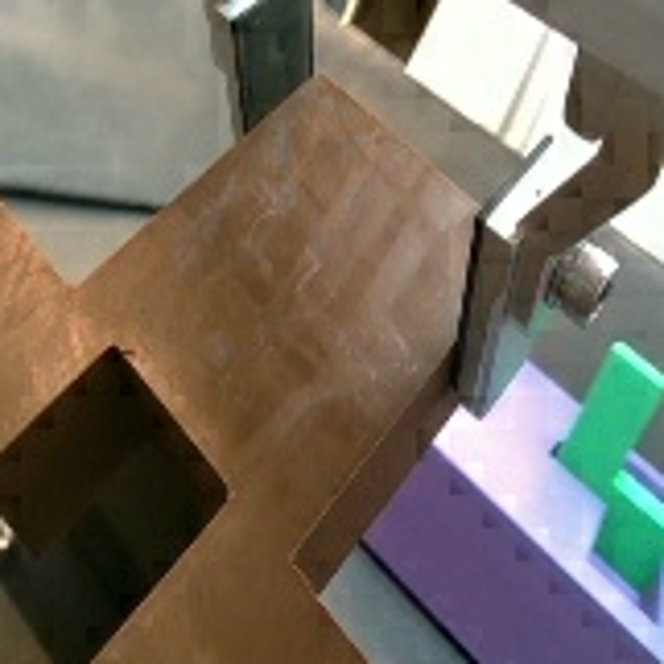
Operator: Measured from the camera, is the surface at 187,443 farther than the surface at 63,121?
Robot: no
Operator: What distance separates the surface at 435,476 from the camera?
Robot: ~276 millimetres
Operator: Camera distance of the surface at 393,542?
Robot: ~287 millimetres
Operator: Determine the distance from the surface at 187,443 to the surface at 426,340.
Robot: ~47 millimetres
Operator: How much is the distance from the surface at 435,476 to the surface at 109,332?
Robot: ~182 millimetres
